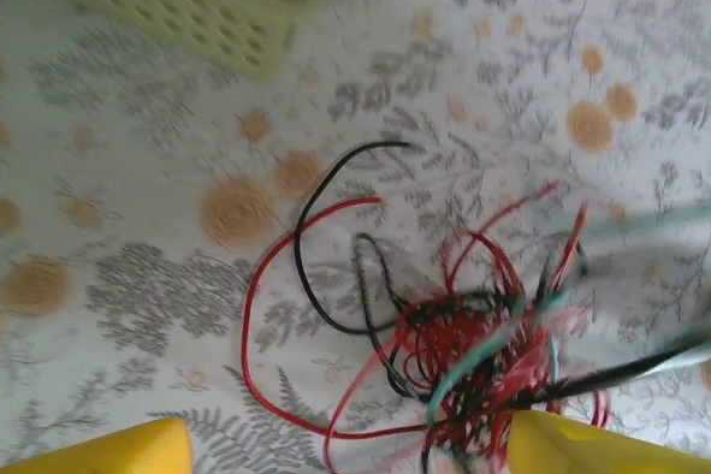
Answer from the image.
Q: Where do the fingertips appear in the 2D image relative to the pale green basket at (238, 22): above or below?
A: Below
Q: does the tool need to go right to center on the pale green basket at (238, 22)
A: No
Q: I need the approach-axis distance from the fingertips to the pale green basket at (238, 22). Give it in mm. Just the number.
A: 179
